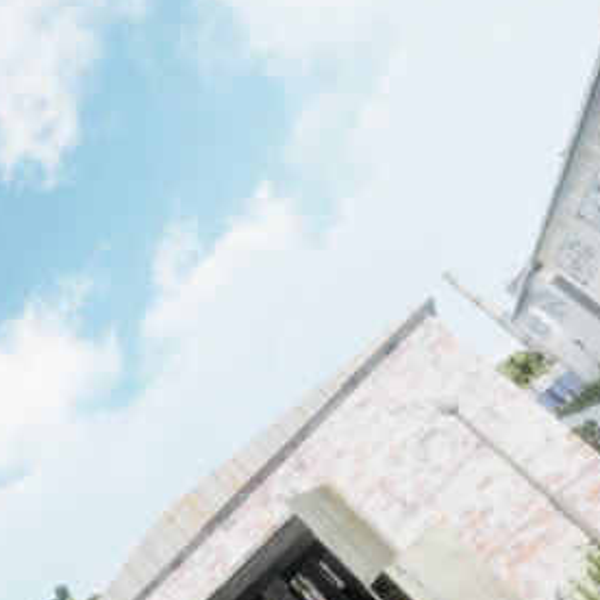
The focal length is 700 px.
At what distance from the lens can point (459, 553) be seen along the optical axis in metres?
11.6

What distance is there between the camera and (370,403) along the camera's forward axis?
13.5 metres

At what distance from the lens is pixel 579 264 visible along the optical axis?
40536 millimetres

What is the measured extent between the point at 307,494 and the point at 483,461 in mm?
3194

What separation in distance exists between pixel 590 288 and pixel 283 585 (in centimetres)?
2596

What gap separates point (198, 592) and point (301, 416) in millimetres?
4147

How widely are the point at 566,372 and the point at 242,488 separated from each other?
70.1 metres

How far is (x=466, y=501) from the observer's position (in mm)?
12811

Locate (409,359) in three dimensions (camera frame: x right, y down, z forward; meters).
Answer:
(1.88, 1.20, 13.57)

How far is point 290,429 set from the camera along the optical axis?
13452 mm

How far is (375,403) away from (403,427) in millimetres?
667

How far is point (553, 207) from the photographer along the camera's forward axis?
3612 cm

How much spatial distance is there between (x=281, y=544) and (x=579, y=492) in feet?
28.1

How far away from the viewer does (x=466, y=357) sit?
1338cm

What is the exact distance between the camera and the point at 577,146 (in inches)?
1179

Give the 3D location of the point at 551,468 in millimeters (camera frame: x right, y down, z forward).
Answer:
(4088, 2961, 12701)

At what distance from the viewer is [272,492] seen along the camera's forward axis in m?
13.5

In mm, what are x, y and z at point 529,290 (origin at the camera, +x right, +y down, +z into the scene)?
(14484, -103, 51529)
